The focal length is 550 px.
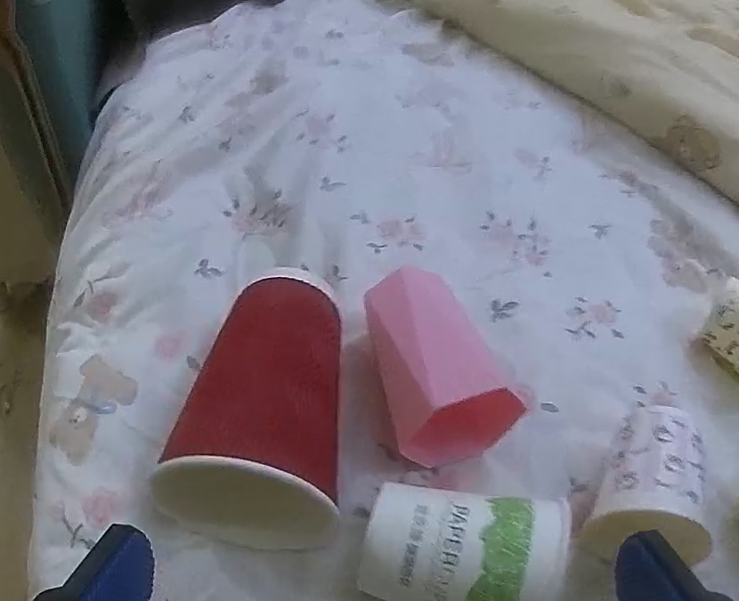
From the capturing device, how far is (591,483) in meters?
0.280

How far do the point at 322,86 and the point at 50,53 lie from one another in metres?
0.247

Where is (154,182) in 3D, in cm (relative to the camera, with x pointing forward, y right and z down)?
(38.0, -15.8, -9.1)

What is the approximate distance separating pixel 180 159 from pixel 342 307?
0.605 feet

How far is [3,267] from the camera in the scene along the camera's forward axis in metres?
0.785

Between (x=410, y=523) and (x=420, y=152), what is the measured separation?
31.8cm

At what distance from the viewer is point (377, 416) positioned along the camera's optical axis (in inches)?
11.49

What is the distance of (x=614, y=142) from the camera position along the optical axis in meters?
0.488

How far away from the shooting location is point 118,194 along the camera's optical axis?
369 millimetres

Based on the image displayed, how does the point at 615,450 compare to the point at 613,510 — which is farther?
the point at 615,450

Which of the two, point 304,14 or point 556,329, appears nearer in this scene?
point 556,329

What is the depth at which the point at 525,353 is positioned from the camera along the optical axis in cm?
33.0

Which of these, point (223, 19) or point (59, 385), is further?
point (223, 19)

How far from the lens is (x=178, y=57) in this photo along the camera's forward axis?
48.9cm

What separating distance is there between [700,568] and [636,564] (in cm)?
22.7

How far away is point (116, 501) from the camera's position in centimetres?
23.5

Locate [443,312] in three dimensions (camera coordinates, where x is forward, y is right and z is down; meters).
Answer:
(0.282, 0.038, 0.006)
